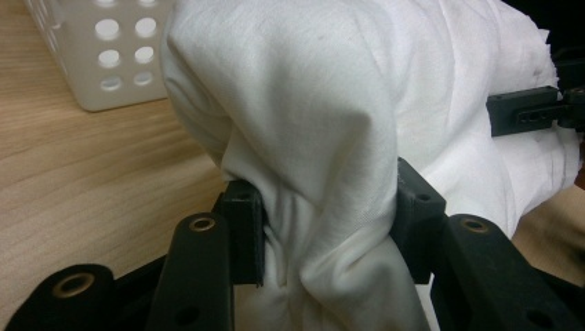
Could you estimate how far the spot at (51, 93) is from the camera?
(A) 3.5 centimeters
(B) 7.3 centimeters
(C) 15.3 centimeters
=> C
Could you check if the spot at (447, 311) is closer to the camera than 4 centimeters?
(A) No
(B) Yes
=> A
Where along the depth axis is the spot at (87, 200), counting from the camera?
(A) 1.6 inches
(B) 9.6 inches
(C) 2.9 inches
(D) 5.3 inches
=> D
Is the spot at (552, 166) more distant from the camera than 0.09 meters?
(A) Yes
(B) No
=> A
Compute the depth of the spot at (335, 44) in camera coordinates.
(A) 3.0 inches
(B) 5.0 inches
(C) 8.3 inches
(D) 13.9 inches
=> A
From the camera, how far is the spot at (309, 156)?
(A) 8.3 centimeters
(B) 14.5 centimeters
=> A
